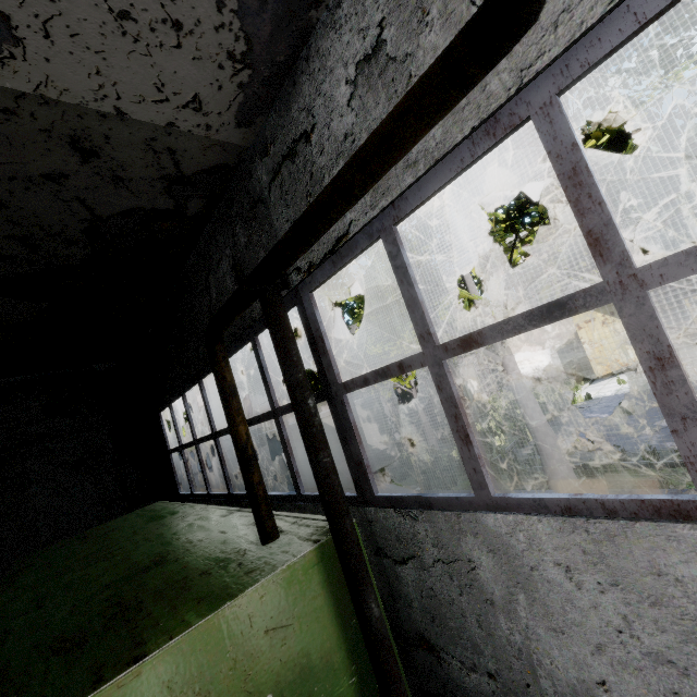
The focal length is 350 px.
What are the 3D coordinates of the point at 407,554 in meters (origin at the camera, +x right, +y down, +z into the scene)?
(0.56, 1.94, 3.28)

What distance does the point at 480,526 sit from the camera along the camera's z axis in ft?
8.68

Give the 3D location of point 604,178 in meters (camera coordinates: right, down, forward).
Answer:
(3.72, -2.47, 5.06)

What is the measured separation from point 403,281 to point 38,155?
12.3 ft

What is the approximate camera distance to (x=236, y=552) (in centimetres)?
234

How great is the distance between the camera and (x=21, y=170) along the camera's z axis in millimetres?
3490

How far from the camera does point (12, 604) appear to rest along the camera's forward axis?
2891 mm

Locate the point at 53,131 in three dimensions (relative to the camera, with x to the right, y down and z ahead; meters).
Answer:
(-2.72, -2.01, 3.22)

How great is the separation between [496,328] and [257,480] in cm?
192

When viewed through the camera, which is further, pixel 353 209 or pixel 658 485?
pixel 658 485

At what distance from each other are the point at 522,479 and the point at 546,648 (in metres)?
8.57

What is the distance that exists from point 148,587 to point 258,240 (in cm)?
357

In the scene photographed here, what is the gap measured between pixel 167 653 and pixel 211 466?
47.9 ft

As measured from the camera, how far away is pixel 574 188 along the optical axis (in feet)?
6.30

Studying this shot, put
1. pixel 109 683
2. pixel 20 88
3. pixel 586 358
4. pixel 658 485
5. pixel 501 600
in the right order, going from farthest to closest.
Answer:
pixel 586 358, pixel 658 485, pixel 20 88, pixel 501 600, pixel 109 683

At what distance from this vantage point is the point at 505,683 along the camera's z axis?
2.70 meters

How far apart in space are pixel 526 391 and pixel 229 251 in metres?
7.04

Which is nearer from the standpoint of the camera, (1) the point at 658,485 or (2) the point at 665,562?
(2) the point at 665,562

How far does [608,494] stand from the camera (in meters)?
2.07

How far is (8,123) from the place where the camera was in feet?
9.93

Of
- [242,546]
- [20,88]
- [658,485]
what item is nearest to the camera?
[242,546]

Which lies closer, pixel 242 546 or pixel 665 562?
pixel 665 562

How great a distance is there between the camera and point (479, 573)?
2.72 metres
